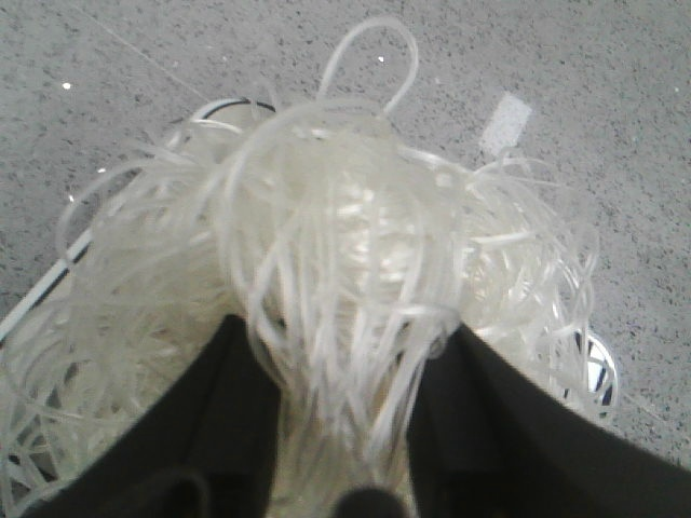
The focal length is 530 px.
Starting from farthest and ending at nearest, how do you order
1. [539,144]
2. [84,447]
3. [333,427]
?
[539,144] → [84,447] → [333,427]

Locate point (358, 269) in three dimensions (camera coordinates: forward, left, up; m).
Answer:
(0.105, -0.002, -0.007)

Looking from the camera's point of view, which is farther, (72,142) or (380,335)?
(72,142)

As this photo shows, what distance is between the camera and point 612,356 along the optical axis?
248mm

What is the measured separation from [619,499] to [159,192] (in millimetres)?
134

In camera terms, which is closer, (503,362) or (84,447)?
(503,362)

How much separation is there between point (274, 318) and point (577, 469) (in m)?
0.056

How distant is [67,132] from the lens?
21.0 centimetres

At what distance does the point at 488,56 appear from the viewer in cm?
29.1

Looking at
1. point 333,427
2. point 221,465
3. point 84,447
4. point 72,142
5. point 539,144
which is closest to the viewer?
point 221,465

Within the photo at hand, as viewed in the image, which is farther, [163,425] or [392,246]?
[392,246]

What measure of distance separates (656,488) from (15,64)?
246mm

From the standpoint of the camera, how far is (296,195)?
11.0 cm

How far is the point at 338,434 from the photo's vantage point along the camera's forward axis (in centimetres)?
9.7

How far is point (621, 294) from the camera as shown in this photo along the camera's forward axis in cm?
26.2

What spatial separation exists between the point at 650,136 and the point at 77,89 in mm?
298

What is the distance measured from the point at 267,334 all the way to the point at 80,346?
0.249ft

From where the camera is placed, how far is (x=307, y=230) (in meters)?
0.105

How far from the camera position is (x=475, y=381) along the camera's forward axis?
9.1 centimetres

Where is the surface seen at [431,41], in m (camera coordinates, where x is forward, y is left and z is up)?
(0.282, -0.045, 0.103)

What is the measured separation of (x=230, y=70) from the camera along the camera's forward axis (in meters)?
0.240

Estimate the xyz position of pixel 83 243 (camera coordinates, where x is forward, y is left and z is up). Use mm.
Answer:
(192, 95, -3)

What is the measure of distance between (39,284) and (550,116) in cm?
25.4
